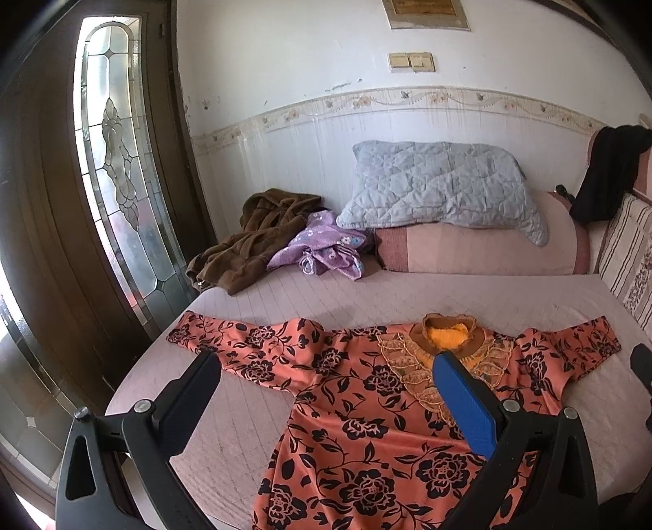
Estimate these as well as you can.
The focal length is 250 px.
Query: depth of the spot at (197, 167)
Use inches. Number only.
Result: 40.5
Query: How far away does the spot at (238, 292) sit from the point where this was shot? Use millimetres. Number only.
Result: 708
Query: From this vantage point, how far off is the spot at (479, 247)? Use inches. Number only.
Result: 23.9
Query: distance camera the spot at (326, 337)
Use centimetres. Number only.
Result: 47.3
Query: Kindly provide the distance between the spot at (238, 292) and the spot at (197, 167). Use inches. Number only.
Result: 30.0
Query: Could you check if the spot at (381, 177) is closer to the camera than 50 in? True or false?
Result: true
